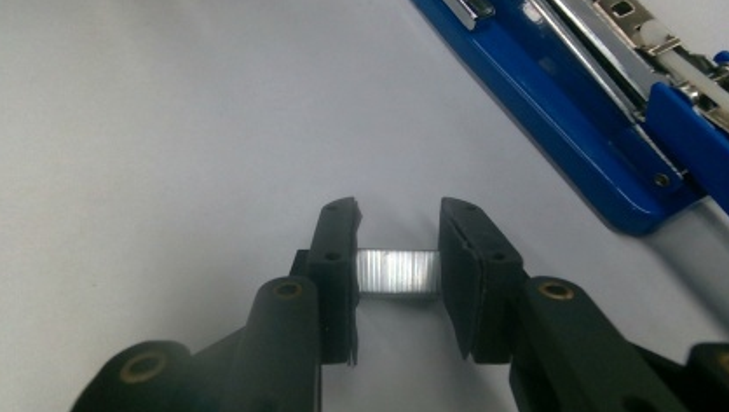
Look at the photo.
Operator: which is nearer, the spot at 213,88 or the silvery metal staple strip at 396,274
Robot: silvery metal staple strip at 396,274
Operator: Estimate how far from the lens the spot at 630,60 is. [cm]
Robot: 10.4
Operator: Q: distance between the spot at 640,267 and the silvery metal staple strip at 396,274? [cm]
Robot: 7.7
Operator: Is the spot at 217,362 set back farther from the camera than the spot at 518,51? Yes or no?
Robot: no
Operator: How far away from the viewer does the spot at 340,185 sit? [cm]
Robot: 12.2
Operator: depth of the spot at 105,157
[cm]
Robot: 12.7
Operator: How far away does the spot at 640,267 sit from the point where this was shot? [cm]
Robot: 11.1
